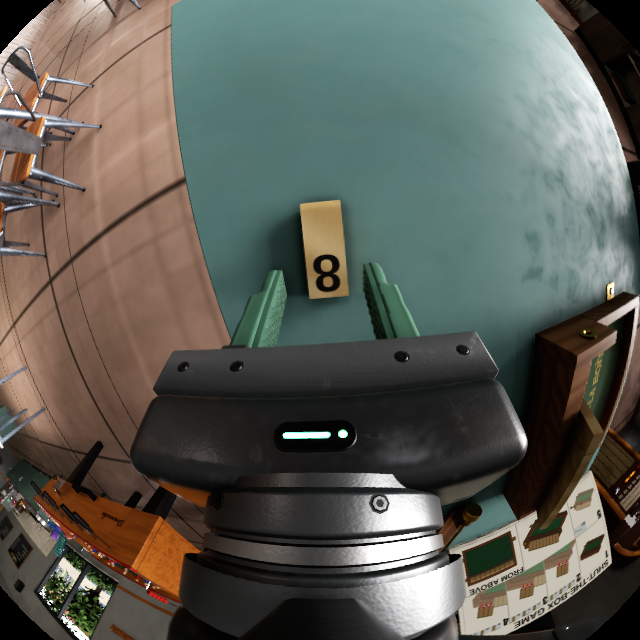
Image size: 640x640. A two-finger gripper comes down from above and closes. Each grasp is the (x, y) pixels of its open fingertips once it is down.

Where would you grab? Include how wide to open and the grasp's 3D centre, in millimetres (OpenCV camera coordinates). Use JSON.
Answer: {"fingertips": [[291, 252], [359, 246]], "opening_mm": 51, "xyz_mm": [4, -53, 183]}

